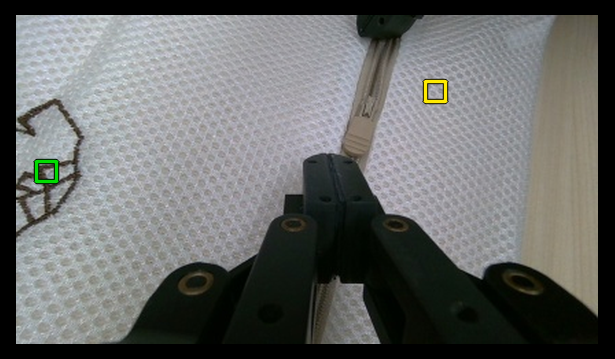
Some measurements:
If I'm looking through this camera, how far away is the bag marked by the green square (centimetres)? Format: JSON {"value_cm": 10.7}
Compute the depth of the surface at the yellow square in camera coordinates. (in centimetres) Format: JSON {"value_cm": 14.1}
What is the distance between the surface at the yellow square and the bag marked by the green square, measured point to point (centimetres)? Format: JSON {"value_cm": 16.3}
